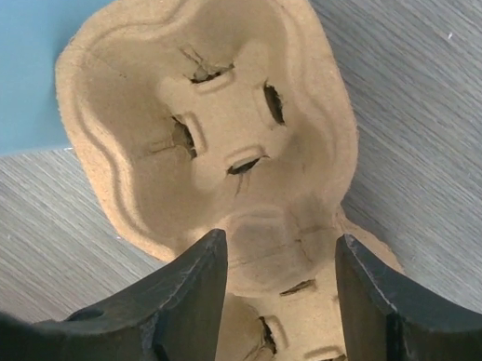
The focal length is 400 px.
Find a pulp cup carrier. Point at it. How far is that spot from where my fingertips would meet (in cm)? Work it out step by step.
Where the fingertips would meet: pixel (280, 241), depth: about 14.9 cm
Pulp cup carrier: pixel (205, 122), depth: about 18.4 cm
Ahead = object depth - fingertip depth = 18.4 - 14.9 = 3.5 cm
Right of the fingertips: about -3.5 cm
Down from the fingertips: about -5.0 cm
Total distance = sqrt(ahead^2 + right^2 + down^2) = sqrt(3.5^2 + (-3.5)^2 + (-5.0)^2) = 7.0 cm
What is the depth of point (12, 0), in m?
0.127
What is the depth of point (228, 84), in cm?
18.2
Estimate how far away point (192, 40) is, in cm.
15.5
